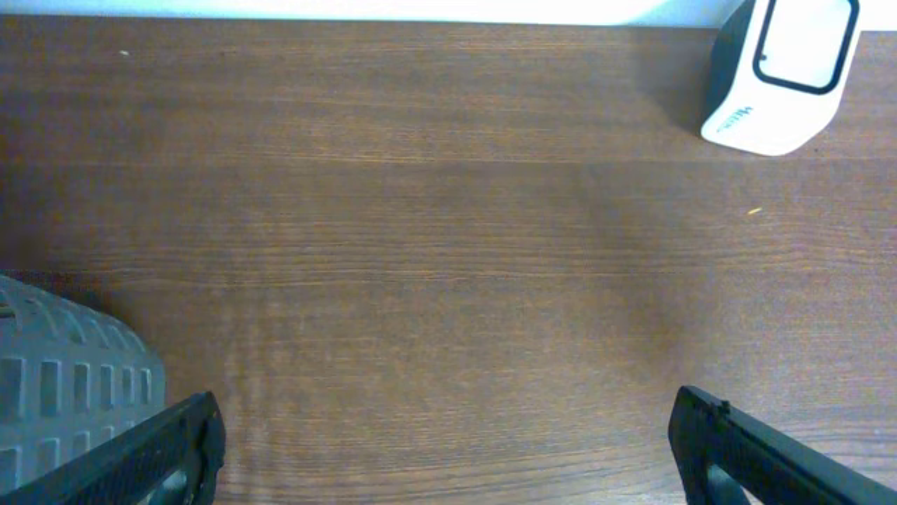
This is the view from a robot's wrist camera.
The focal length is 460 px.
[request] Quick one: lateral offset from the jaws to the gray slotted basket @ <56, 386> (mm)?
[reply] That's 183 millimetres left.
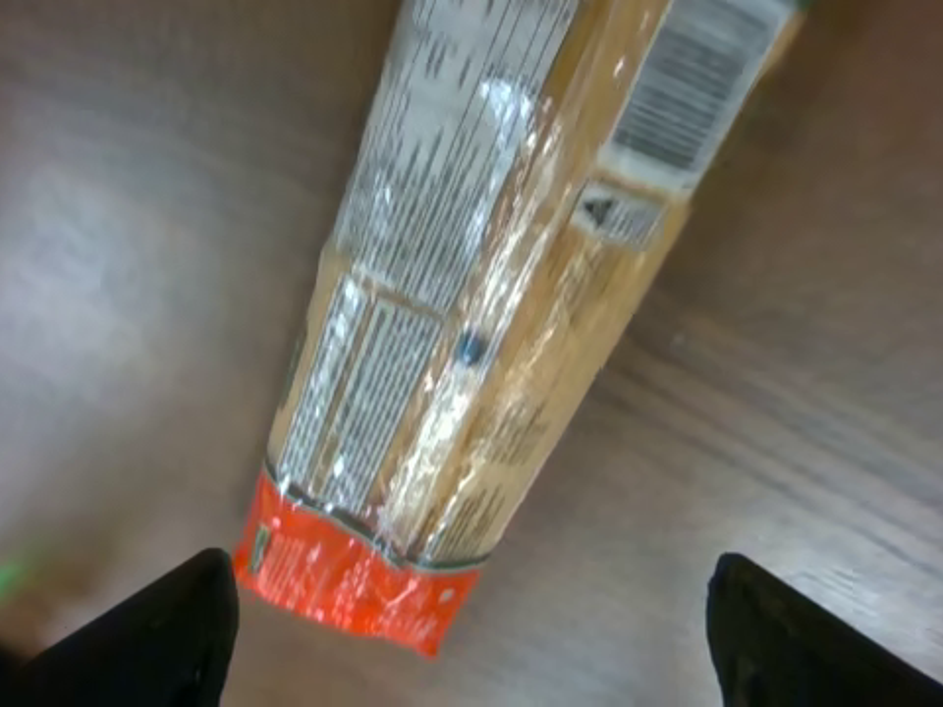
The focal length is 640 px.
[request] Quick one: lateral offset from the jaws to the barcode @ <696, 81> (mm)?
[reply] That's 51 millimetres right.
